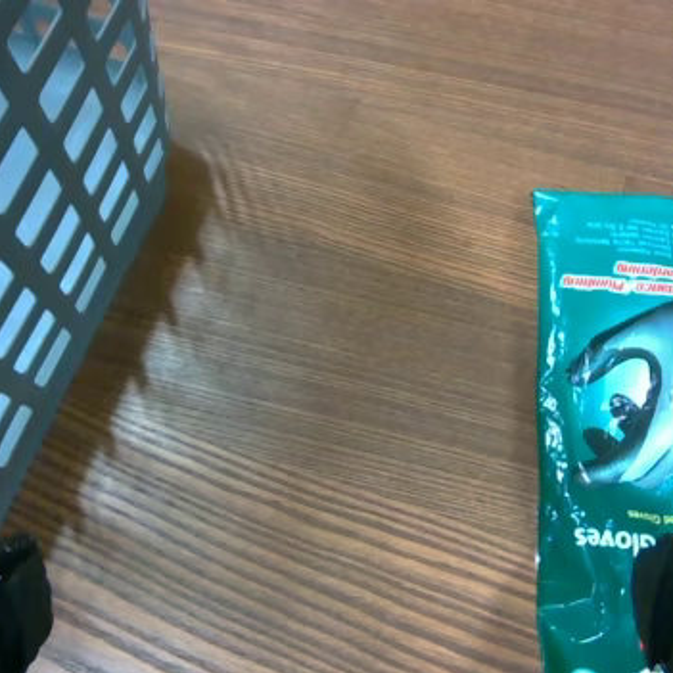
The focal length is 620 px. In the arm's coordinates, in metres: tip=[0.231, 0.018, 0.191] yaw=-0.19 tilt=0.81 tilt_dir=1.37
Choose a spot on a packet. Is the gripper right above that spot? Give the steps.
Packet: pixel (666, 386)
Going straight down, the gripper lands at: (340, 573)
Gap right in the image ≈ 0.158 m
Gap up in the image ≈ 0.087 m
Image right, in the arm's axes = (cos(yaw), sin(yaw)) = (cos(-0.19), sin(-0.19)) = (0.982, -0.189)
Image up, in the arm's axes = (-sin(yaw), cos(yaw)) = (0.189, 0.982)
Move = gap right × image right + gap up × image up = 0.158 × (0.982, -0.189) + 0.087 × (0.189, 0.982) = (0.172, 0.056) m
Goal = tip + move = (0.231, 0.018) + (0.172, 0.056) = (0.403, 0.074) m
Length of the move = √(0.172² + 0.056²) = 0.181 m
Lined up (within 0.02 m)? 0.181 ≥ 0.02, so no
